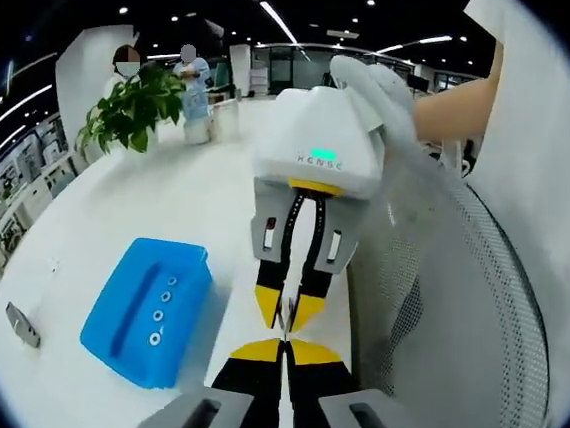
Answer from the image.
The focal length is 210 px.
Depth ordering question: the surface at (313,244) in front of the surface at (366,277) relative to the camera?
Yes.

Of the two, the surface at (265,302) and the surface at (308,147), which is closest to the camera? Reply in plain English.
The surface at (308,147) is nearer.

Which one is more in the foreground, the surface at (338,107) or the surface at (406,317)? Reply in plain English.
The surface at (338,107) is the nearer one.

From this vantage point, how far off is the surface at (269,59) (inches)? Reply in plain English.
Maybe 185.7 inches.

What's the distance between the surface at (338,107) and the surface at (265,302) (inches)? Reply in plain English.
I'd say 5.9 inches.

